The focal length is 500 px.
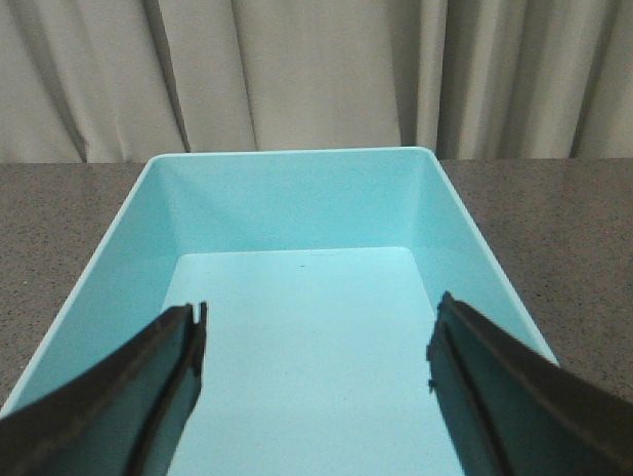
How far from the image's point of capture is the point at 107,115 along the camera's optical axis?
61.5 centimetres

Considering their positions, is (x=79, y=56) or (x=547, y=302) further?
(x=79, y=56)

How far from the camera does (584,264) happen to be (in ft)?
1.499

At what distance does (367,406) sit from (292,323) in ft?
0.305

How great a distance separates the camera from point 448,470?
0.968 feet

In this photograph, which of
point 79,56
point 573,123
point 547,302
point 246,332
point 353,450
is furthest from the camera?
point 573,123

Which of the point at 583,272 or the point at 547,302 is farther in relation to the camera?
the point at 583,272

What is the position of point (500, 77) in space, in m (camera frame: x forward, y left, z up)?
(0.619, -0.227, 0.198)

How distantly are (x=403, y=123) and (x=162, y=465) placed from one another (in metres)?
0.592

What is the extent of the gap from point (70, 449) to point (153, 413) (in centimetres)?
2.7

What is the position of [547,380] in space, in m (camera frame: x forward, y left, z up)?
(0.078, -0.035, -0.022)

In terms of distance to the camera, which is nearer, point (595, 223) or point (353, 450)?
point (353, 450)

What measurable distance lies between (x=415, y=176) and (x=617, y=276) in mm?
193

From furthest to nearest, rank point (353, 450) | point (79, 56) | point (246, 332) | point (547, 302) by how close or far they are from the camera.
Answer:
point (79, 56)
point (547, 302)
point (246, 332)
point (353, 450)

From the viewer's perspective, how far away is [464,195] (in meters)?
0.568

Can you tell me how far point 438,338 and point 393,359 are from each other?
26.0cm

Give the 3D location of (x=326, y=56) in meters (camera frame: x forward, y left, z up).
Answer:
(0.572, -0.011, 0.208)

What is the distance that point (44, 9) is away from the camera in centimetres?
54.3

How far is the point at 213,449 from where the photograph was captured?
1.014ft

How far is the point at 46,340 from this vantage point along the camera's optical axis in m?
0.246

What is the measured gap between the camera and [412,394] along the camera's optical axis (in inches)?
13.33

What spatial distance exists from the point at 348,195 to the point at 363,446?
0.212m

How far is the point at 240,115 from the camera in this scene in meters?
0.604
